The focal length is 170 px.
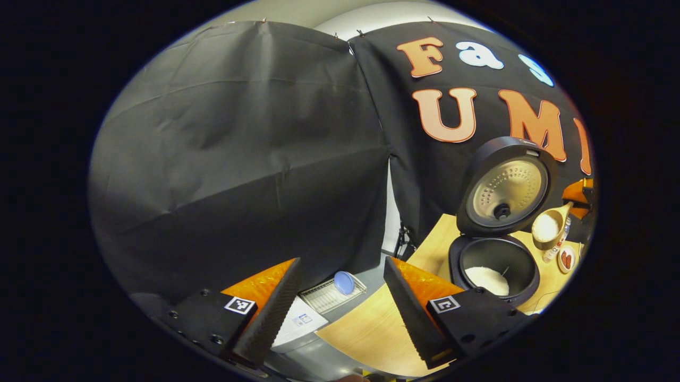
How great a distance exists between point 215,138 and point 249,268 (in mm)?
501

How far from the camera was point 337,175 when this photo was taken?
26.92 inches

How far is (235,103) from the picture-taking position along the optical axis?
37.8cm

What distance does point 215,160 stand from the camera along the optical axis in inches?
14.48

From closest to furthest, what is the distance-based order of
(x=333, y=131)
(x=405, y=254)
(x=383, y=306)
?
(x=383, y=306) < (x=333, y=131) < (x=405, y=254)

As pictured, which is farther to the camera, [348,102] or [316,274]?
[316,274]

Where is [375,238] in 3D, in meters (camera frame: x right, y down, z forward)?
(0.254, 0.386, 1.193)

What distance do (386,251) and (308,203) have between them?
104.0 centimetres

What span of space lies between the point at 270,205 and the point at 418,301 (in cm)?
50.1

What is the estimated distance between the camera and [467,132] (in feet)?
1.798

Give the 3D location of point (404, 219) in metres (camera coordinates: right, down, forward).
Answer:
(0.441, 0.216, 1.104)

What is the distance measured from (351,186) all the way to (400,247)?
2.708ft

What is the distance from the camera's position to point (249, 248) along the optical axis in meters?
0.475

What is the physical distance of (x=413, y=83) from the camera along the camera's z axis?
0.652 metres

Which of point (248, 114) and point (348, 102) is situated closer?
point (248, 114)

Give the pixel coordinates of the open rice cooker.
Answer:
[496,261]

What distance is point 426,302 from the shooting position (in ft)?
0.221

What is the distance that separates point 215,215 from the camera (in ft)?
1.230
